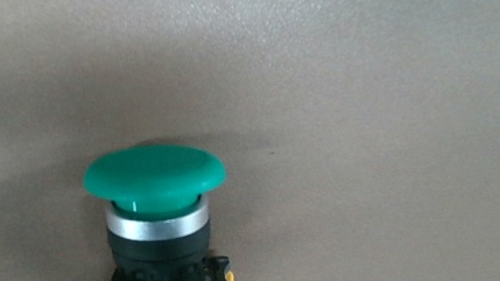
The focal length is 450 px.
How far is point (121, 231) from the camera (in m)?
0.128
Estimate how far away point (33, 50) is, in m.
0.135
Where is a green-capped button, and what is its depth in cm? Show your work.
Position in the image: (155, 180)
Opposite edges: (84, 181), (223, 181)
Size in the image = 223 - 84 = 139 px
Actual size ≈ 4.0 cm
Depth = focal length × actual size / size in the image = 450 × 4.0 / 139 = 12.9 cm
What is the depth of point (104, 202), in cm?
15.0
